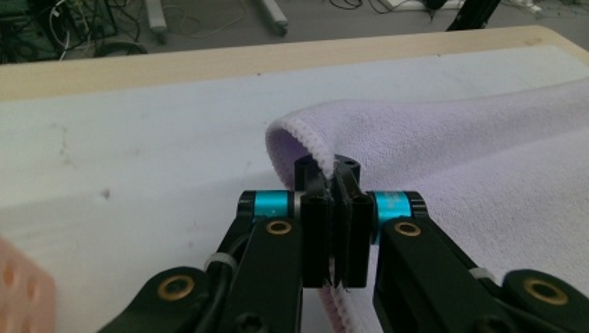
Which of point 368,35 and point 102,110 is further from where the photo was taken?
point 368,35

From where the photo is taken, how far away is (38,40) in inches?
43.55

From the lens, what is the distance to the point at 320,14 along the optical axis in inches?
67.83

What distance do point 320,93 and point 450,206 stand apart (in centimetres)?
13.4

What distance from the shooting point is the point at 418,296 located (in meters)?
0.053

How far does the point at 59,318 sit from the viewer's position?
0.127m

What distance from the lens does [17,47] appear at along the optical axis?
107.8 cm

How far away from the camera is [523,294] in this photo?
0.051 meters

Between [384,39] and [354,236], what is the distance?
0.347m

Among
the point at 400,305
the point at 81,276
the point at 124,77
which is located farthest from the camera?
the point at 124,77

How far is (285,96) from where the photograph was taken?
0.794ft

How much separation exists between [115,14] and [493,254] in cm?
175.4

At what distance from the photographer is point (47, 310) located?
4.78 inches

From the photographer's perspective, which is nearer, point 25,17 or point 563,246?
point 563,246

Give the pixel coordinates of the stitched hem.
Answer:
[306,142]

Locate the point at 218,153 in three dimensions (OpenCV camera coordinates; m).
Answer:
(-0.049, -0.008, 0.196)

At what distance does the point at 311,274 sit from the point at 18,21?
1.463 metres

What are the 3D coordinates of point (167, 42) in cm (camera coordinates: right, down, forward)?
(-56.6, -55.3, 134.3)
